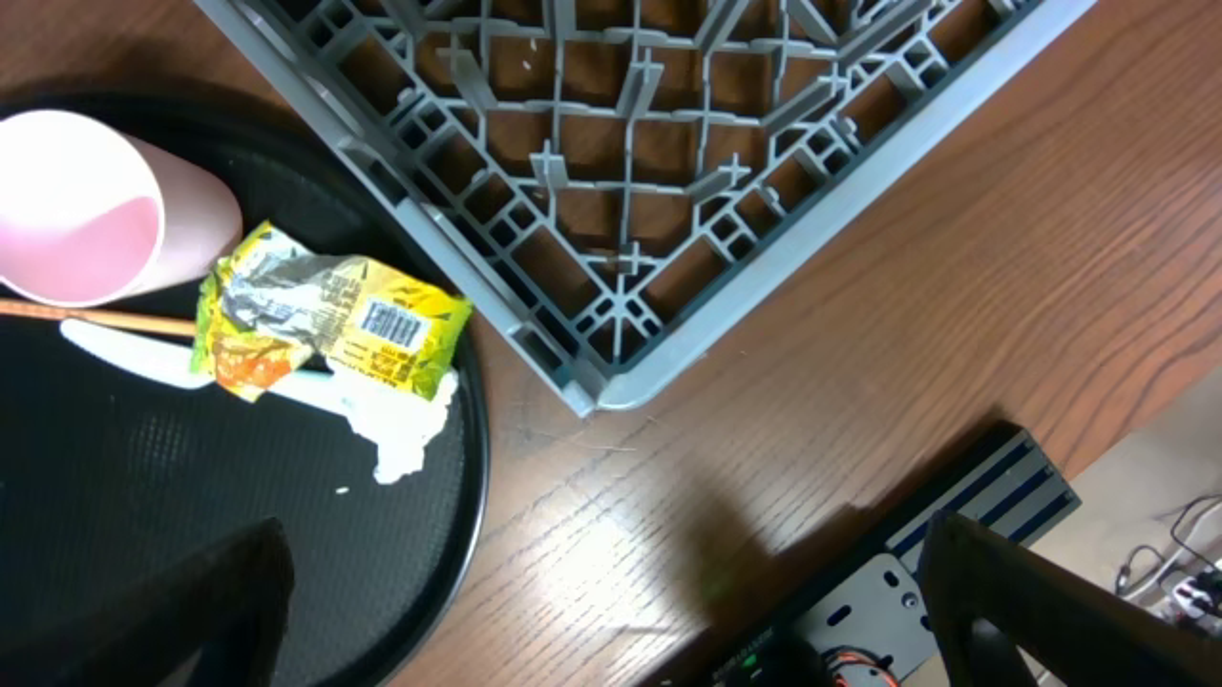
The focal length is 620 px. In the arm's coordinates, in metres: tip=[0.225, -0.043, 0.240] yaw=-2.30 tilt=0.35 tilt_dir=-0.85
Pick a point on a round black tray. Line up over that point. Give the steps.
Round black tray: at (146, 466)
Going straight down, the gripper lands at: (589, 397)
Offset right in the image ~ -0.242 m
Offset up in the image ~ -0.054 m
Image right, in the arm's axes = (cos(yaw), sin(yaw)) = (cos(-2.30), sin(-2.30)) = (-0.666, -0.746)
Image up, in the arm's axes = (-sin(yaw), cos(yaw)) = (0.746, -0.666)
Move = offset right * image right + offset up * image up = -0.242 * (-0.666, -0.746) + (-0.054) * (0.746, -0.666) = (0.121, 0.216) m
Goal = tip + move = (0.225, -0.043) + (0.121, 0.216) = (0.346, 0.173) m
Distance to move = sqrt(0.121**2 + 0.216**2) = 0.248 m
Already lined up (within 0.02 m)? 0.248 >= 0.02, so no
